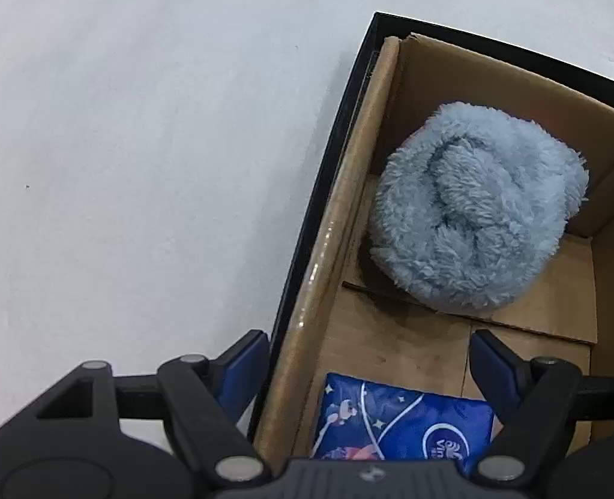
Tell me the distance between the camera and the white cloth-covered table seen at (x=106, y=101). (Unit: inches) 10.6 in
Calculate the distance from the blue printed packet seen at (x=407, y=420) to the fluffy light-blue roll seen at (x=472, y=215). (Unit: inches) 3.0 in
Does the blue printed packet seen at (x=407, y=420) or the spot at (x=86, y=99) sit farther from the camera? the spot at (x=86, y=99)
